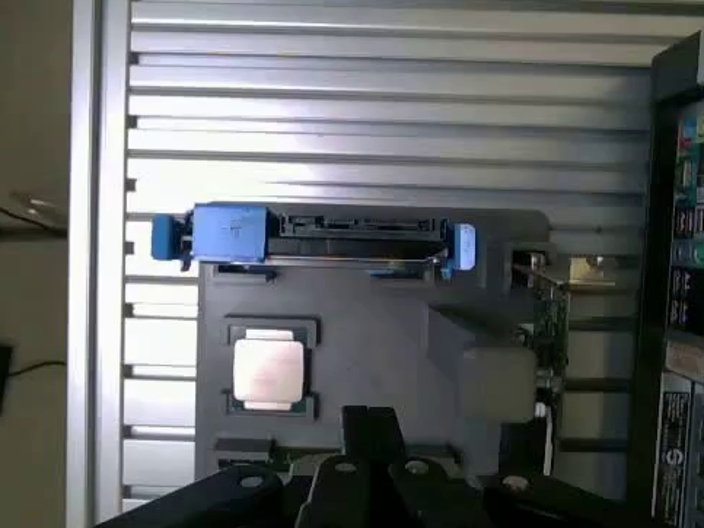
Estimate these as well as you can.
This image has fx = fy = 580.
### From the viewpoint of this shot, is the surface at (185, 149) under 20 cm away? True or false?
False.

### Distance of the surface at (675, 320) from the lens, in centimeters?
34.4 cm.

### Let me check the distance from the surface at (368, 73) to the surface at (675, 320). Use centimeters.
23.7 cm.

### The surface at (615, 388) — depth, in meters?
0.374 m.

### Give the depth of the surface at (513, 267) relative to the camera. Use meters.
0.318 m.

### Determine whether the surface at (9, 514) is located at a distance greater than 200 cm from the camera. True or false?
False.

